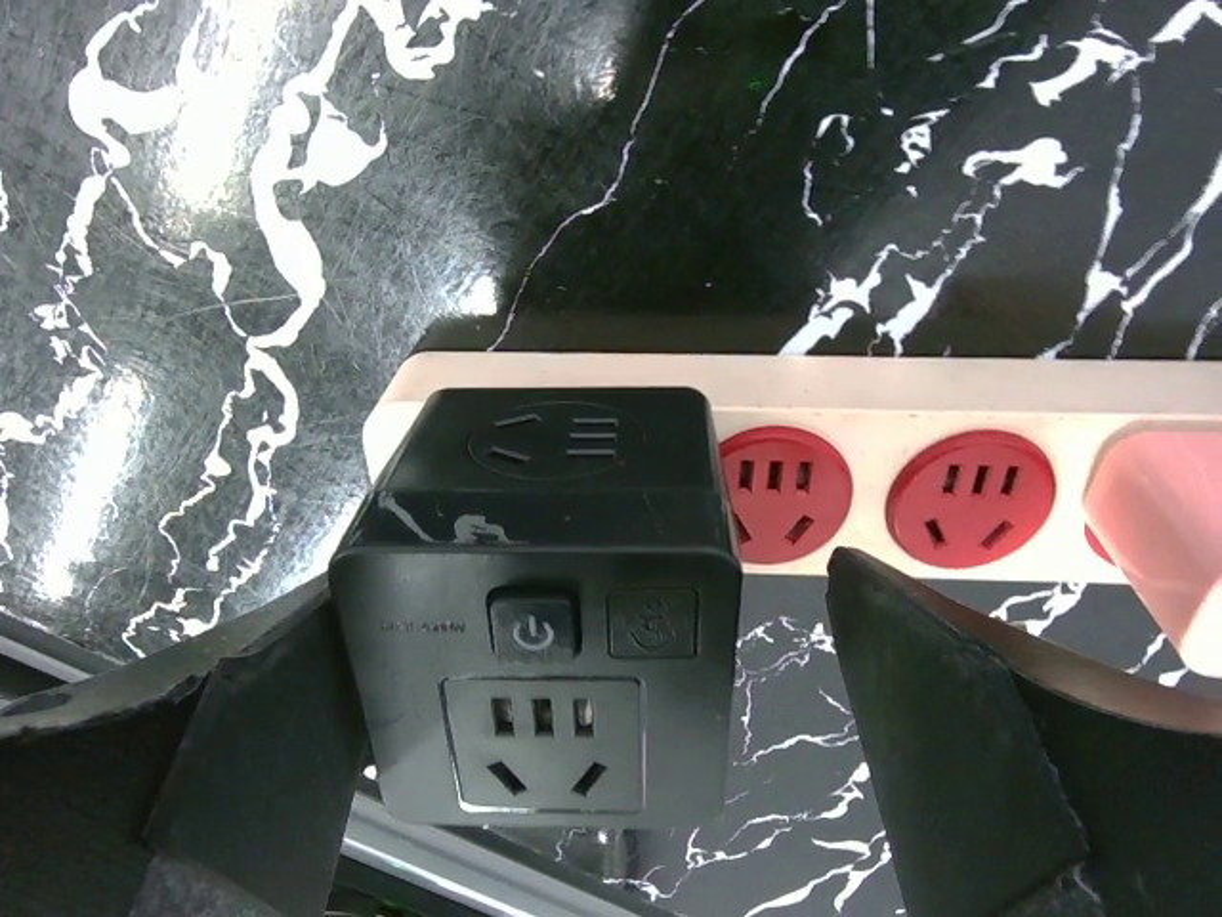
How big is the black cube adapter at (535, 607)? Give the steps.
Physical span: about 7.6 cm
Endpoints: (535, 390), (535, 824)
Span in pixels = 824 - 390 = 434 px
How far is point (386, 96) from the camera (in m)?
0.158
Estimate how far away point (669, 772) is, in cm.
12.0
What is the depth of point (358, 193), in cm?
16.9
